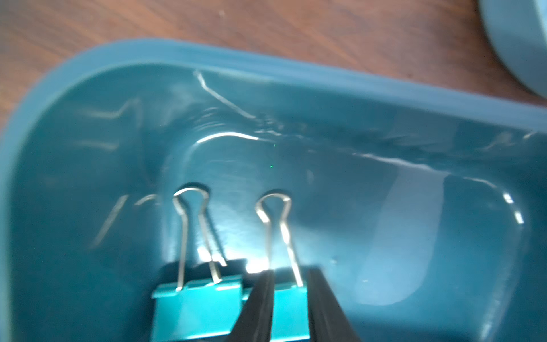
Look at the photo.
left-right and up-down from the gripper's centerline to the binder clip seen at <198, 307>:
Left: 4.9 cm, down: 3.1 cm
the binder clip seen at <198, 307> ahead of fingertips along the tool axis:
0.6 cm
